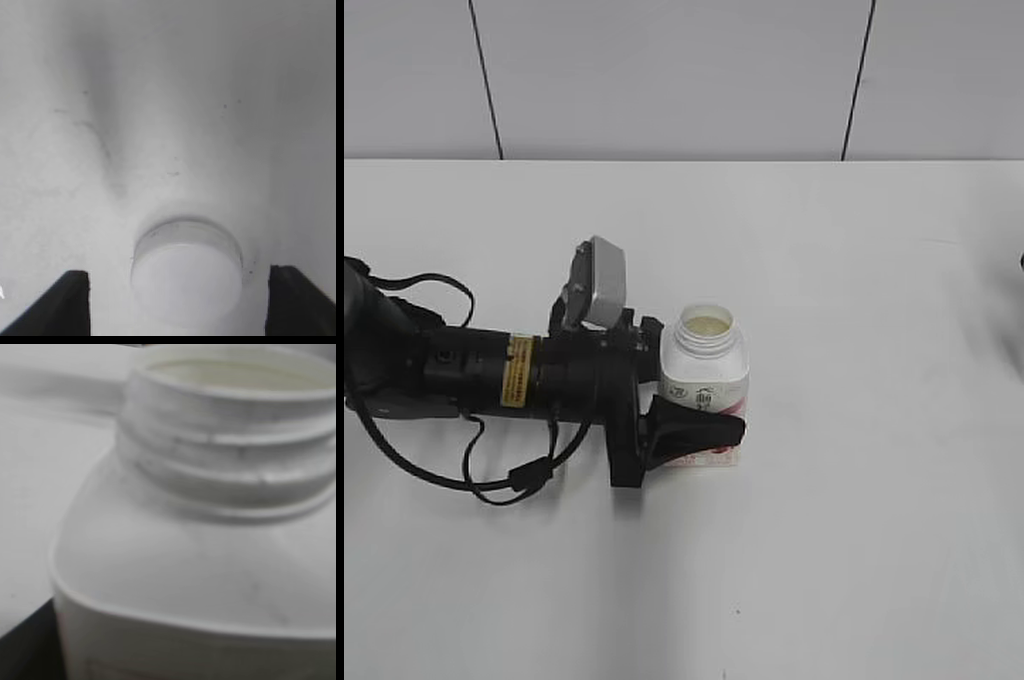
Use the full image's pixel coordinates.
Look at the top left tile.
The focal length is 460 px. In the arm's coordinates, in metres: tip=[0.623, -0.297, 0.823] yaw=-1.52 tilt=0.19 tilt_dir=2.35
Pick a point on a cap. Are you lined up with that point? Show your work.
Cap: at (187, 272)
Going straight down, the gripper lands at: (192, 229)
Error right in the picture ≈ -0.002 m
Error up in the picture ≈ -0.015 m
Picture right, in the arm's axes = (cos(yaw), sin(yaw)) = (cos(-1.52), sin(-1.52)) = (0.051, -0.999)
Picture up, in the arm's axes = (-sin(yaw), cos(yaw)) = (0.999, 0.051)
Move = error right · picture right + error up · picture up = -0.002 · (0.051, -0.999) + (-0.015) · (0.999, 0.051) = (-0.015, 0.001) m
Target = tip + move = (0.623, -0.297) + (-0.015, 0.001) = (0.608, -0.296) m
Distance to move = √((-0.015)² + 0.001²) = 0.015 m
Lined up (within 0.02 m)? 0.015 < 0.02, so yes
